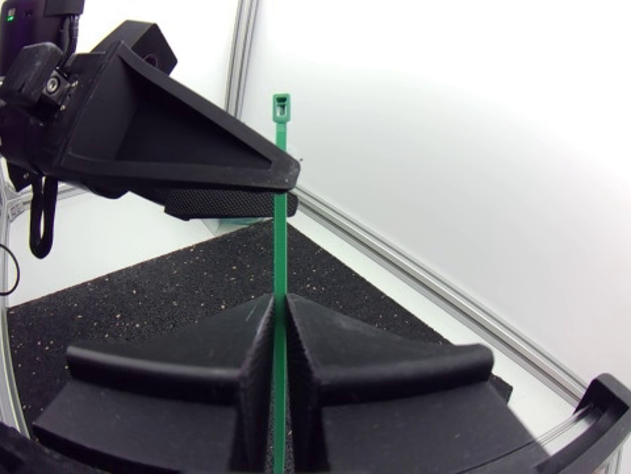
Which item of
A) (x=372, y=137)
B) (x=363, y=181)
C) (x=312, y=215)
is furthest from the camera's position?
(x=312, y=215)

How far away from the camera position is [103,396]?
3.2 centimetres

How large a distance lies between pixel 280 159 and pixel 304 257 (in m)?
0.462

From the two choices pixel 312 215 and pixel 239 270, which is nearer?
pixel 239 270

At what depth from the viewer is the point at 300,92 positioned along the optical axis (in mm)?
680

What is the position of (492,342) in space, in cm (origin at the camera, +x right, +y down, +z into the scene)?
(35.0, 20.8, 48.6)

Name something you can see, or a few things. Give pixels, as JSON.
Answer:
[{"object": "strap", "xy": [279, 250]}]

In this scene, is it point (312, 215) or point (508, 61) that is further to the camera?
point (312, 215)

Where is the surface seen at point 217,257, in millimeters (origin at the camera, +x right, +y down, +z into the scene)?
(-173, 37, 512)

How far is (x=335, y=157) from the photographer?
67.7 centimetres

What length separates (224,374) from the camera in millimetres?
38

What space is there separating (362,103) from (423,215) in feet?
0.867

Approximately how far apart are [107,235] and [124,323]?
24.3 cm

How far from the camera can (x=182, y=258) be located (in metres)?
0.487

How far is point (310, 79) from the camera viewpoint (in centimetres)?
64.7

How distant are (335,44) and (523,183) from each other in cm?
48.2

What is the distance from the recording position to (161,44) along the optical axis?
5.19 inches

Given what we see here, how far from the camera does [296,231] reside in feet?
2.096
